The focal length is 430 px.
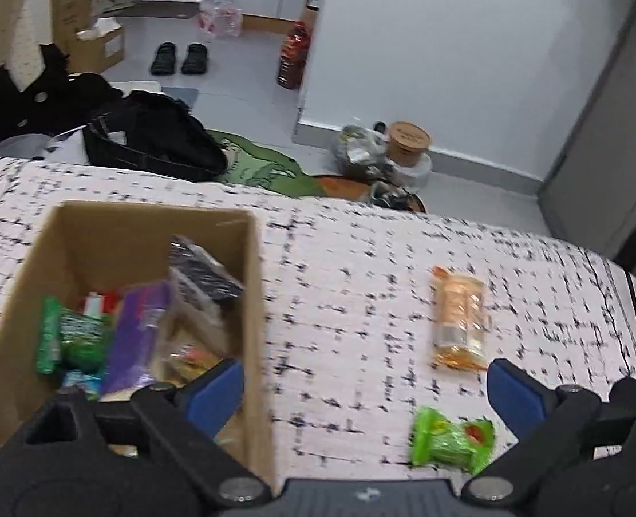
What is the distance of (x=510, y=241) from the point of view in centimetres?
43.7

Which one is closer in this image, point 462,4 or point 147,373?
point 147,373

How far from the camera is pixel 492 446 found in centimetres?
25.4

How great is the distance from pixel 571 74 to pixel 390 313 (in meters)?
1.223

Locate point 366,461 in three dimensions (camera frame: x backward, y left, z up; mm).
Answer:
(-266, -30, -138)

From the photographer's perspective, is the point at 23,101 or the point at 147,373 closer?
the point at 147,373

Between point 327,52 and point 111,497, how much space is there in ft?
4.317

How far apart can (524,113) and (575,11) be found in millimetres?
397

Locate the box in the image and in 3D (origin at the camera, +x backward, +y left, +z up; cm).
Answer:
[252,293], at (-24.0, 3.8, -2.0)

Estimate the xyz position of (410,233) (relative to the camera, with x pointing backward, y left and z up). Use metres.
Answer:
(-0.424, -0.094, 0.026)

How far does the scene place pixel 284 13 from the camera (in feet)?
6.995

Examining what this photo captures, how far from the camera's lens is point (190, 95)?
152.2 cm

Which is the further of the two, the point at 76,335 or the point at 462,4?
the point at 462,4

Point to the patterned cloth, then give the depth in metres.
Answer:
(349,281), 0.375 metres

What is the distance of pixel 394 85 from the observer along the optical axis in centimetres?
123.5

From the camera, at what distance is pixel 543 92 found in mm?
1158

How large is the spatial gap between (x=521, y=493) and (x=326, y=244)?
0.348 meters

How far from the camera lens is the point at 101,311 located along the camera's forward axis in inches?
11.60

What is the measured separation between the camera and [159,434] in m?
0.076
